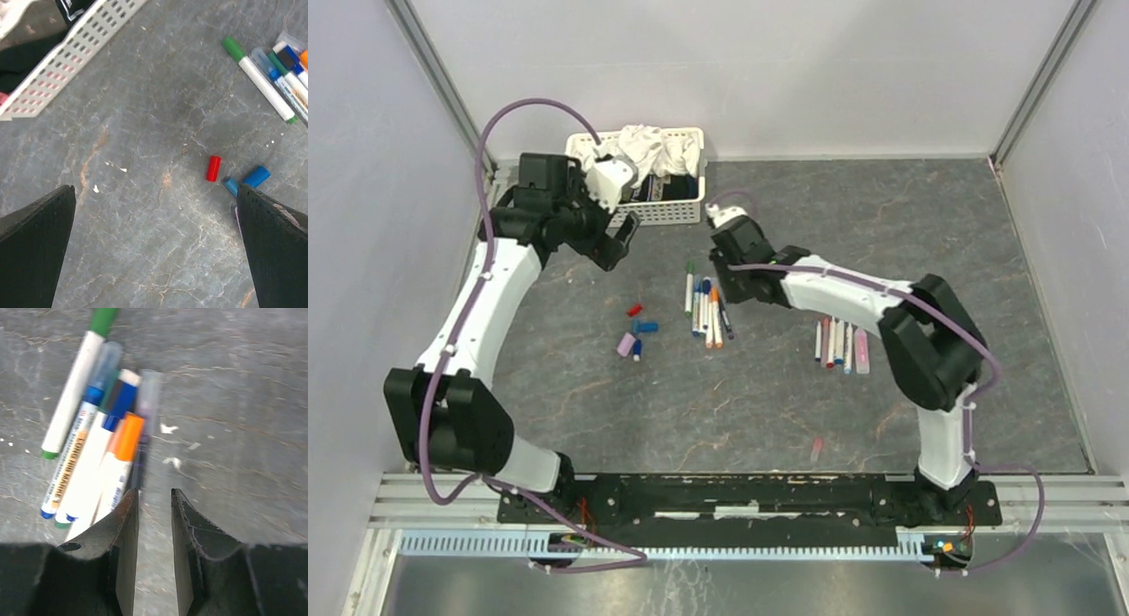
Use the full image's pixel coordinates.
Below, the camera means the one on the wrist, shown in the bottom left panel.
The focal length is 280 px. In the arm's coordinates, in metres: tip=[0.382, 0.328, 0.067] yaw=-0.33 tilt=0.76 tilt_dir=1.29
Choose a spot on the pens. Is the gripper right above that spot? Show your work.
Pens: pixel (93, 455)
Going straight down, the gripper lands at: (159, 476)
Offset right in the picture ≈ -0.045 m
Offset up in the picture ≈ 0.016 m
Picture right, in the arm's axes = (cos(yaw), sin(yaw)) = (cos(-0.33), sin(-0.33)) = (0.946, -0.324)
Picture up, in the arm's axes = (-sin(yaw), cos(yaw)) = (0.324, 0.946)
Move = offset right · picture right + offset up · picture up = -0.045 · (0.946, -0.324) + 0.016 · (0.324, 0.946) = (-0.037, 0.030) m
Target = tip + move = (0.382, 0.328) + (-0.037, 0.030) = (0.345, 0.358) m
Length of the move = √((-0.037)² + 0.030²) = 0.048 m
Lined up (within 0.02 m)? 0.048 ≥ 0.02, so no
